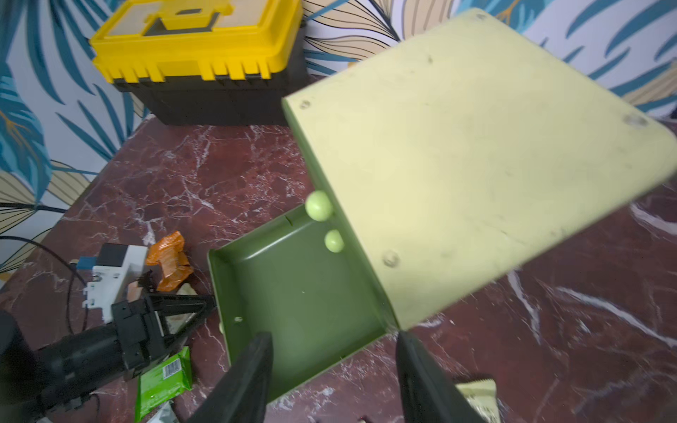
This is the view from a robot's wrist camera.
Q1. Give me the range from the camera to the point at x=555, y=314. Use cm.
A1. about 30.2 cm

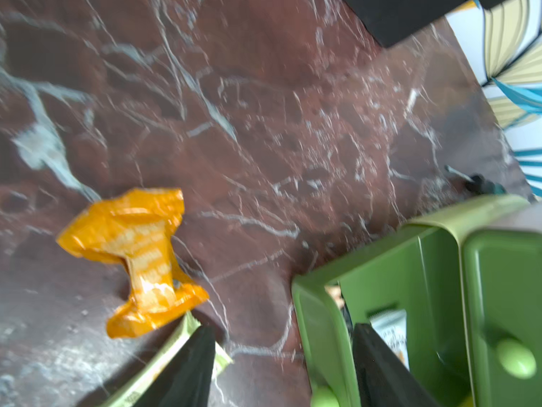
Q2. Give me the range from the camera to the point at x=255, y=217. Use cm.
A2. about 21.4 cm

